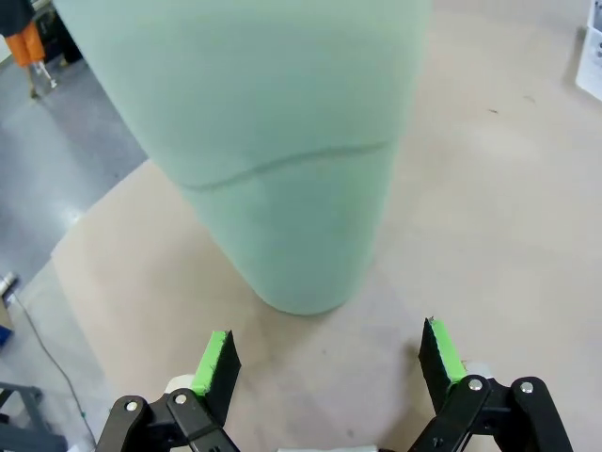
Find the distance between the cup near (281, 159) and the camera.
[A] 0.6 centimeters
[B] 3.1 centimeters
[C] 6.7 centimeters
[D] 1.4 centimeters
C
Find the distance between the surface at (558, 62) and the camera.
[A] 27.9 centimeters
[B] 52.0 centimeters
A
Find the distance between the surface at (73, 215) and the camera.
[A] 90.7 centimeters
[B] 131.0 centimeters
B
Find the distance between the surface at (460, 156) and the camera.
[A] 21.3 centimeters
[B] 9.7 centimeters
A
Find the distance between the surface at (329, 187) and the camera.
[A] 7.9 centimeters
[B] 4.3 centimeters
A
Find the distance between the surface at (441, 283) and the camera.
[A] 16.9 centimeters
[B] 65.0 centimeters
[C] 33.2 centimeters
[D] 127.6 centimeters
A
